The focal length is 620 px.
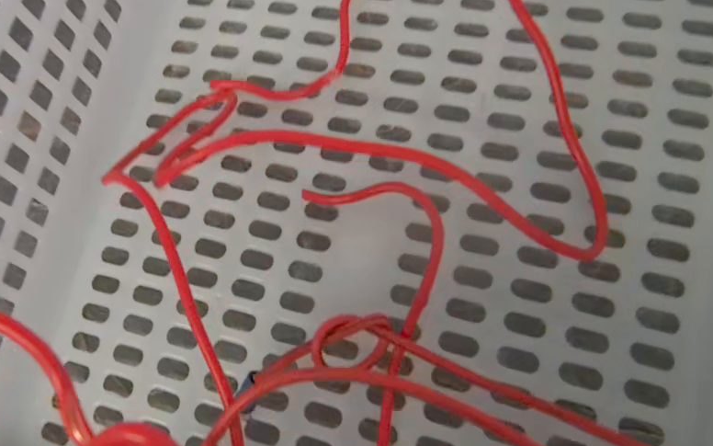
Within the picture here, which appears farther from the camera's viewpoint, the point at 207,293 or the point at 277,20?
the point at 277,20

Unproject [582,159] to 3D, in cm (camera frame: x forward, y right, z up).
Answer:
(19.8, 6.1, 1.5)

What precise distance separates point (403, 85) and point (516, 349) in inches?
3.31

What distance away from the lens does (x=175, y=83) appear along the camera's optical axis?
215 mm

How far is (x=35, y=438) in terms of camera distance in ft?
0.57

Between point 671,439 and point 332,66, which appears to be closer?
point 671,439

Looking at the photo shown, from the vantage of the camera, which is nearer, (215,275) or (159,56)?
(215,275)

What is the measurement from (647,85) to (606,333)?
0.234 ft

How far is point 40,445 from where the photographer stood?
17.2 cm

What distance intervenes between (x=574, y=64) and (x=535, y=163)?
3.3 cm

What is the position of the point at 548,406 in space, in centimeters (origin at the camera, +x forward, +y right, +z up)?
(17.4, 4.8, -4.6)

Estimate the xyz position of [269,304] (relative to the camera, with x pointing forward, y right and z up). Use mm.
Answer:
(186, -27, -23)

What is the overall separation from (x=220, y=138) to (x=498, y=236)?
92 millimetres

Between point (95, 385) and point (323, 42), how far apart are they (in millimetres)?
132

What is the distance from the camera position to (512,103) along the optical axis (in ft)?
0.68

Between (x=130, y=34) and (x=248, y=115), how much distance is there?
5.3 centimetres

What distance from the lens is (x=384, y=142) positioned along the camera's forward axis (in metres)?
0.20

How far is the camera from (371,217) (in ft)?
0.64

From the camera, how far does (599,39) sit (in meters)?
0.21

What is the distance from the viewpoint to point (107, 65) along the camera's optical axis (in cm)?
20.7

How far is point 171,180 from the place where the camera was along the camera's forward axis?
0.20 meters
